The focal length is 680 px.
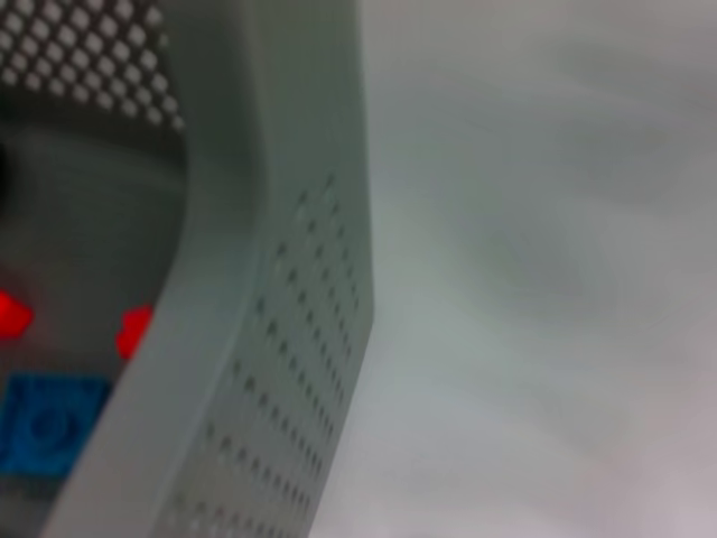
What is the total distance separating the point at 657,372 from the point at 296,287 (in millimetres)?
152

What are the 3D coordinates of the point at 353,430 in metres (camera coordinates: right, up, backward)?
(0.001, -0.051, -0.221)

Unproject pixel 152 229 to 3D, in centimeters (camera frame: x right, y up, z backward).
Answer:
(-7.4, 1.7, -25.6)

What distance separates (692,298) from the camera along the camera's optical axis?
0.231m

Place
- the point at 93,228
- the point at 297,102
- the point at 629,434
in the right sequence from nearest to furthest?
the point at 297,102
the point at 629,434
the point at 93,228

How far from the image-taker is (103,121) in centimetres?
25.6

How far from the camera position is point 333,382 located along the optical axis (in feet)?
0.578

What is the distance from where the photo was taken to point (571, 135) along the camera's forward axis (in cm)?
26.1

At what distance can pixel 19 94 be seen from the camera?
0.256m

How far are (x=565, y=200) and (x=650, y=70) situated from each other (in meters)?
0.069

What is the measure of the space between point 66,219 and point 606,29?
0.227 meters

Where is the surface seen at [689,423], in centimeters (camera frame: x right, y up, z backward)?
(10.5, -4.7, -21.5)

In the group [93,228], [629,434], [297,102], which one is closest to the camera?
[297,102]

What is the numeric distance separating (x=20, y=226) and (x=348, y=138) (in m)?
0.184

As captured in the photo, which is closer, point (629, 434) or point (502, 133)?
point (629, 434)

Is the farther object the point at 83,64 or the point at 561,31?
the point at 561,31

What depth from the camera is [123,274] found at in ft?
0.819

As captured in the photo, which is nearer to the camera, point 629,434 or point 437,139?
point 629,434

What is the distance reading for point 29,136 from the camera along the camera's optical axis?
0.908ft

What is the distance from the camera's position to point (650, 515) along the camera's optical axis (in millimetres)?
205

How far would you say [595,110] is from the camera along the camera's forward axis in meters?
0.265

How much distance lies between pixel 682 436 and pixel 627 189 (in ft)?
0.292

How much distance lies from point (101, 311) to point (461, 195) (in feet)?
0.450
